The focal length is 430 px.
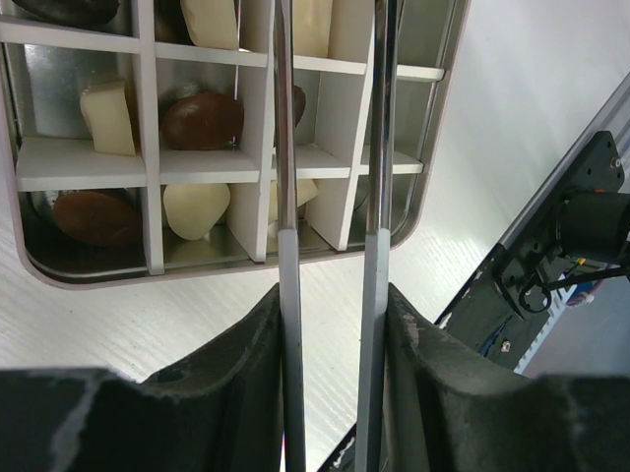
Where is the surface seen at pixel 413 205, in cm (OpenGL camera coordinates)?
(5.6, 1.7, -23.7)

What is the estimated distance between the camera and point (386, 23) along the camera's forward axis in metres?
0.11

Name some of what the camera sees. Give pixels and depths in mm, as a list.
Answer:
- divided tin [202,254]: 193 mm

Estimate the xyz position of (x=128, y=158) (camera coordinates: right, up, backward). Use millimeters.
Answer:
(-75, 31, -175)

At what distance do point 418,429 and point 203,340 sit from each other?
19.6cm

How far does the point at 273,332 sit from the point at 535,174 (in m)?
0.35

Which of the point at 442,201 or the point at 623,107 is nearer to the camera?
the point at 442,201

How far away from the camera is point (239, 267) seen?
0.641 feet

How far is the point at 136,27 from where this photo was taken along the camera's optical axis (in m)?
0.16

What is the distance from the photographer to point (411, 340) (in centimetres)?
9.2

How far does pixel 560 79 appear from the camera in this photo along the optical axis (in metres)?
0.37

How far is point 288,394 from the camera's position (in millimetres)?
116

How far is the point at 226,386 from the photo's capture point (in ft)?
0.21

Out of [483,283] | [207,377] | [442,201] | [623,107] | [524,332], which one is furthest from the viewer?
[623,107]

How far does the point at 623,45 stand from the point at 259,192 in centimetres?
43.4

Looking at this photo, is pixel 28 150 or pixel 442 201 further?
pixel 442 201

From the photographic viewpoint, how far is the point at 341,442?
31.1cm
